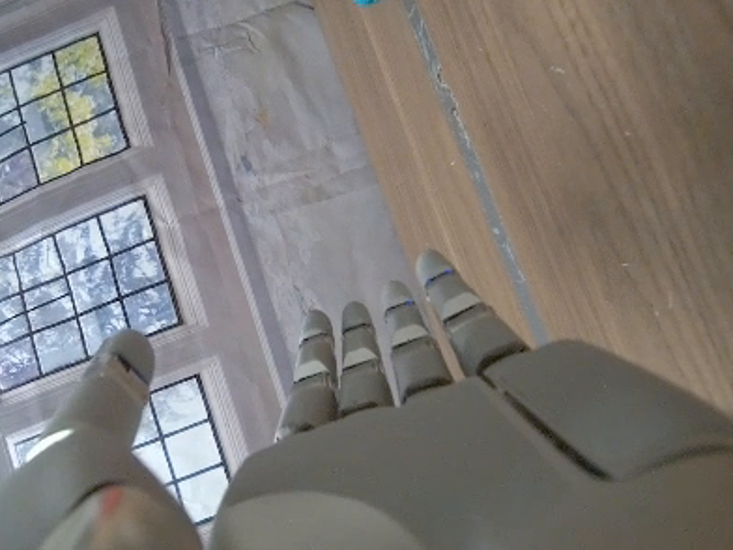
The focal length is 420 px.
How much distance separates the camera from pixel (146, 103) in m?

0.533 meters.

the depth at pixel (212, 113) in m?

0.543 meters.

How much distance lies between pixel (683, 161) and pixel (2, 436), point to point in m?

0.700 meters.

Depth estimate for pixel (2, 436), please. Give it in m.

0.469 meters.

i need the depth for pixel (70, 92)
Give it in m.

0.526 meters.

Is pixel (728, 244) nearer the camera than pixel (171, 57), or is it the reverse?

Pixel (728, 244).

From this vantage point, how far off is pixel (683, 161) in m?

0.164 meters.

